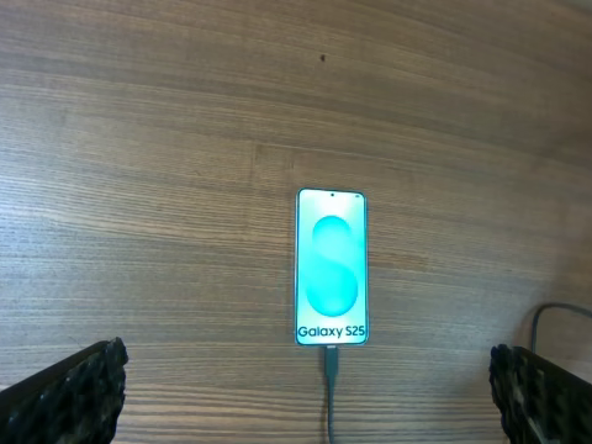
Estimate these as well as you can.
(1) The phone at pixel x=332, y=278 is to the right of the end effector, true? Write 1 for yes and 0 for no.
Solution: 1
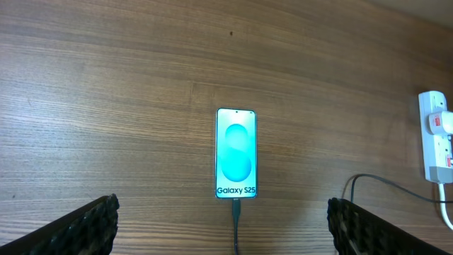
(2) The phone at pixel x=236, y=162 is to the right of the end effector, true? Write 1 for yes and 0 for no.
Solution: 1
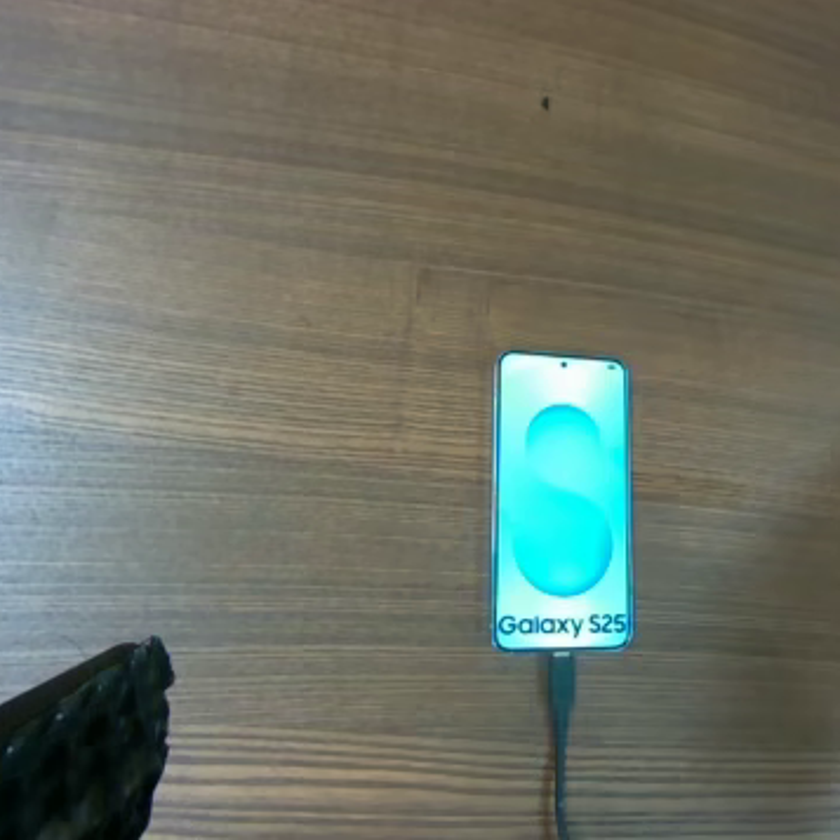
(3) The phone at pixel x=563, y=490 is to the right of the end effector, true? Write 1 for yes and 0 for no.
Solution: 1
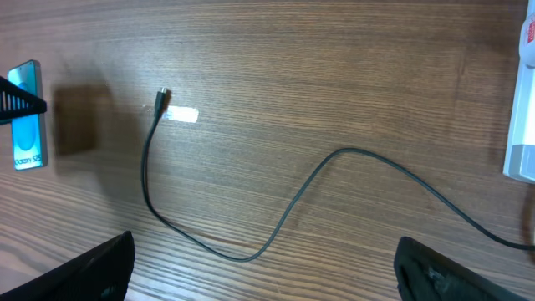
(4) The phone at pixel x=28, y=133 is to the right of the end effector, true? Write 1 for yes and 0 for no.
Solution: 0
